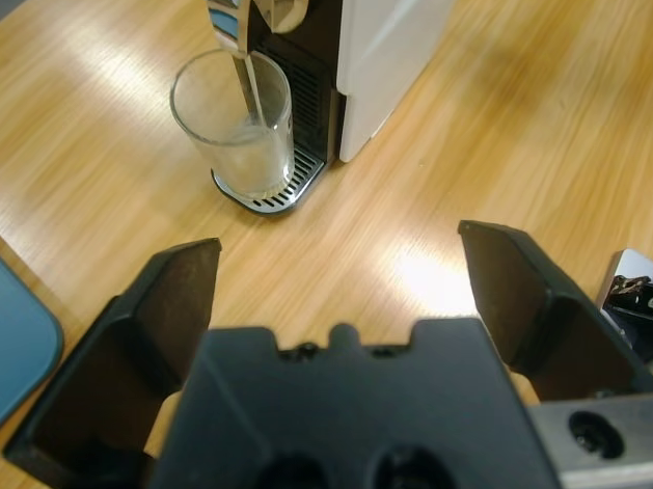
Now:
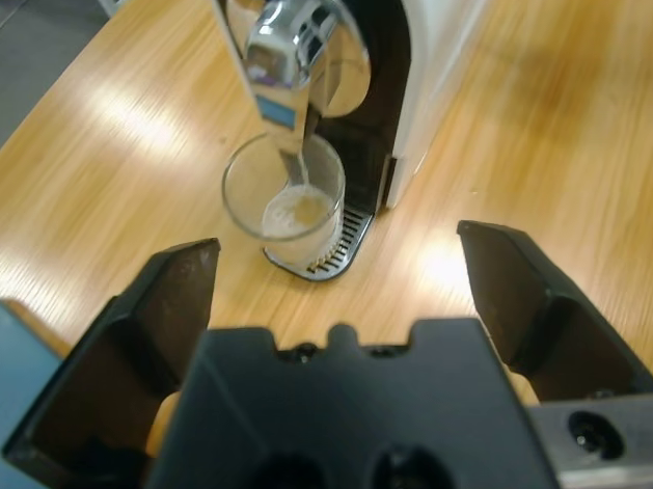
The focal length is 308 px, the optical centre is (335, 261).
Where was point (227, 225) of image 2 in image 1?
[181, 151]
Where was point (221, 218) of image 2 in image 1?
[175, 143]
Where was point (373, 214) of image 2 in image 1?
[324, 161]
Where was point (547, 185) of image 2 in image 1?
[488, 167]
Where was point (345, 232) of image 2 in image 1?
[295, 173]
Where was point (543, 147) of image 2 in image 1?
[491, 134]
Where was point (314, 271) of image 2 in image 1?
[259, 204]
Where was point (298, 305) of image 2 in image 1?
[242, 237]
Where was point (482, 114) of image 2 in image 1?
[442, 95]
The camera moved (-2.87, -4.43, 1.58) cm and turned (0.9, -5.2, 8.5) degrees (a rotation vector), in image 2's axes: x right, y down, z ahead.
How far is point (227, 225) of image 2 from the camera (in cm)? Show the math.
Same point in image 1: (181, 151)
Lens distortion: small
Corrected for the turn = (181, 151) rotated by (-0.9, 5.2, -8.5) degrees = (202, 182)
Disparity in y = 182 - 225 = -43 px
Pixels from centre = 182 - 261 = -79 px
Depth = (focal length * move down - pixels from centre * move ahead) / disparity = (308 * (-4.43) - (-79) * 1.58) / (-43) = (-1364.44 - (-124.82)) / (-43) = -1239.62 / (-43) = 28.8 cm
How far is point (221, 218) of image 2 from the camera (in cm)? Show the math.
Same point in image 1: (175, 143)
Lens distortion: small
Corrected for the turn = (175, 143) rotated by (-0.9, 5.2, -8.5) degrees = (195, 175)
Disparity in y = 175 - 218 = -43 px
Pixels from centre = 175 - 261 = -86 px
Depth = (focal length * move down - pixels from centre * move ahead) / disparity = (308 * (-4.43) - (-86) * 1.58) / (-43) = (-1364.44 - (-135.88)) / (-43) = -1228.56 / (-43) = 28.6 cm
